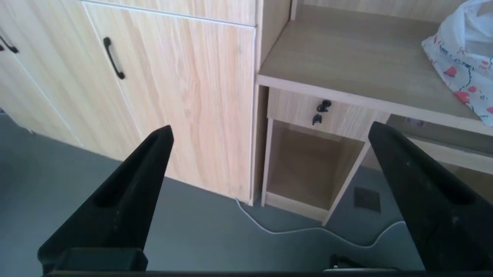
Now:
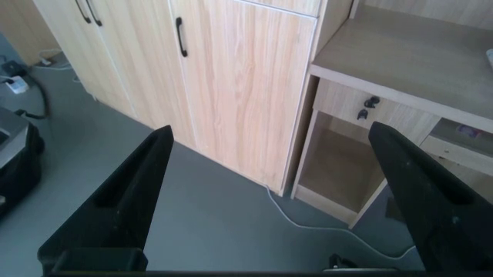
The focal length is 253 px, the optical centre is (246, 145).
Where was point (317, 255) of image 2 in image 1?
[296, 259]
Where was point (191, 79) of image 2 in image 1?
[134, 101]
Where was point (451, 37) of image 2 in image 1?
[388, 30]
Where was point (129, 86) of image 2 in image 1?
[66, 115]
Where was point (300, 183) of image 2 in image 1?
[268, 190]
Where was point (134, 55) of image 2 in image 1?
[65, 82]
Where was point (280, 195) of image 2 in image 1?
[251, 205]
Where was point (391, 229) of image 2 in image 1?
[361, 219]
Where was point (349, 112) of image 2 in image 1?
[303, 118]
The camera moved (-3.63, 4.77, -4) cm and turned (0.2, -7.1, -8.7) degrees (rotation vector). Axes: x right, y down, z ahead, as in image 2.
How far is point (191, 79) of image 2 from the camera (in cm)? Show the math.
Match in image 1: (134, 101)
Lens distortion: small
Corrected for the turn = (134, 101) rotated by (-0.2, 7.1, 8.7) degrees = (177, 90)
Disparity in x = 177 - 191 = -14 px
Pixels from centre = 177 - 246 = -69 px
Depth = (focal length · move right - pixels from centre · move ahead) / disparity = (253 · (-3.63) - (-69) · (-4)) / (-14) = (-918.39 - 276) / (-14) = -1194.39 / (-14) = 85.3 cm
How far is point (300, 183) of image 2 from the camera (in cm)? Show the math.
Match in image 1: (268, 190)
Lens distortion: small
Corrected for the turn = (268, 190) rotated by (-0.2, 7.1, 8.7) degrees = (293, 197)
Disparity in y = 197 - 183 = 14 px
Pixels from centre = 197 - 145 = 52 px
Depth = (focal length · move down - pixels from centre · move ahead) / disparity = (253 · 4.77 - 52 · (-4)) / 14 = (1206.81 - (-208)) / 14 = 1414.81 / 14 = 101.1 cm
